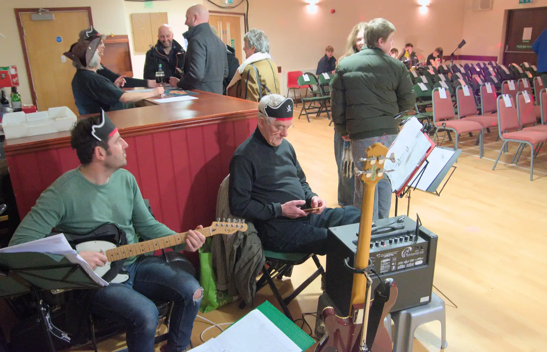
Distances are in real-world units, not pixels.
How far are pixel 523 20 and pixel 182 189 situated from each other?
1284 centimetres

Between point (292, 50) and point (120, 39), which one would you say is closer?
point (120, 39)

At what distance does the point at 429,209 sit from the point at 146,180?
2630 mm

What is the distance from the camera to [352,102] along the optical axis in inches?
111

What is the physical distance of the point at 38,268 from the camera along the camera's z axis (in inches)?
54.7

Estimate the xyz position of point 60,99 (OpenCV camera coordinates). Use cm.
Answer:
(-378, -136, 699)

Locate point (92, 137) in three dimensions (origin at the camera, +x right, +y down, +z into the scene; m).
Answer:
(-0.79, -0.17, 1.71)

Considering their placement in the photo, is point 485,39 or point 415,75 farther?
point 485,39

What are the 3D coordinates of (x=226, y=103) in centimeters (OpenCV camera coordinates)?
(-33, -50, 273)

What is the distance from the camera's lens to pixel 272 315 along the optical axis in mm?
1781

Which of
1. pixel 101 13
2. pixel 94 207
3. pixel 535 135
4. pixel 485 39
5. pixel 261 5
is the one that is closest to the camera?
pixel 94 207

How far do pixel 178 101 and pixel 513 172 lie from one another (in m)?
3.94

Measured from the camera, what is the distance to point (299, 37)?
9.88 meters

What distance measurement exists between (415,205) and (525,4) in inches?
423

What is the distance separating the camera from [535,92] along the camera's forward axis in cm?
620

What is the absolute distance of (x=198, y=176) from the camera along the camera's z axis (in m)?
2.45

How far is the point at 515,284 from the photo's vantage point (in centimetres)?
256

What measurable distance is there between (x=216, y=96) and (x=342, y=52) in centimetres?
844

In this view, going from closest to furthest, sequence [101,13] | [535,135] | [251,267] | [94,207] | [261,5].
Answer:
1. [94,207]
2. [251,267]
3. [535,135]
4. [101,13]
5. [261,5]

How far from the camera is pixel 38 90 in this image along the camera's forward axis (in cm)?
671

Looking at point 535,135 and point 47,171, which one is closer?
point 47,171

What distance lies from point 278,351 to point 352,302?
1.21ft

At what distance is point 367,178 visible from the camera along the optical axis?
1260 mm
